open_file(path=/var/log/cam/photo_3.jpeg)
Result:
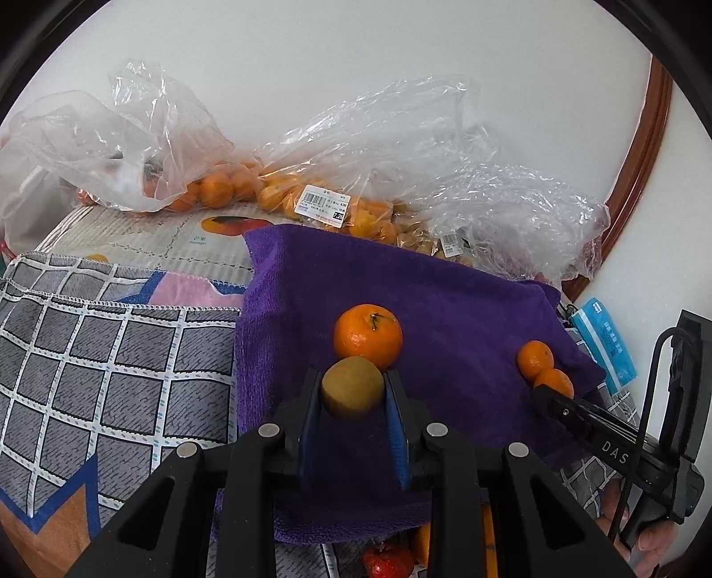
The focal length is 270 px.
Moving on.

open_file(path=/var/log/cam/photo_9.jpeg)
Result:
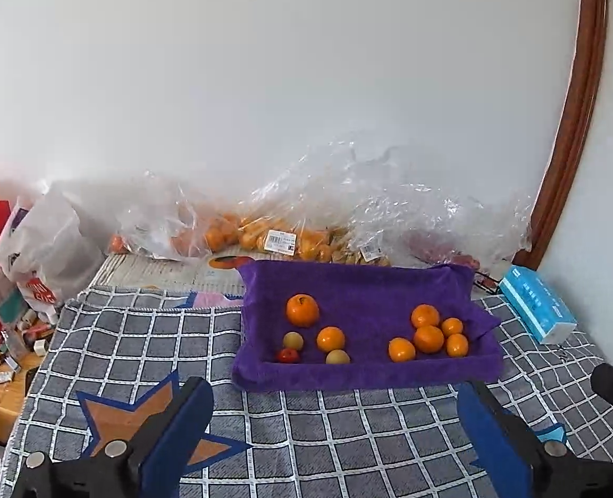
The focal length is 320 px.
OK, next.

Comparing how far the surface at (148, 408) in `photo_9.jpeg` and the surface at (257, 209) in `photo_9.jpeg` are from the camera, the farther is the surface at (257, 209) in `photo_9.jpeg`.
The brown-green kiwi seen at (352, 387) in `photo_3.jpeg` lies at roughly 10.5 centimetres from the camera.
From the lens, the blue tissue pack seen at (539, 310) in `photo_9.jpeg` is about 43.8 centimetres away.
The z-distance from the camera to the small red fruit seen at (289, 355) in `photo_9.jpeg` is 34.7 centimetres.
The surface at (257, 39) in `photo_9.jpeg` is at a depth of 48.3 centimetres.
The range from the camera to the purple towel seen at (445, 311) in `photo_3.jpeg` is 25.0 centimetres.
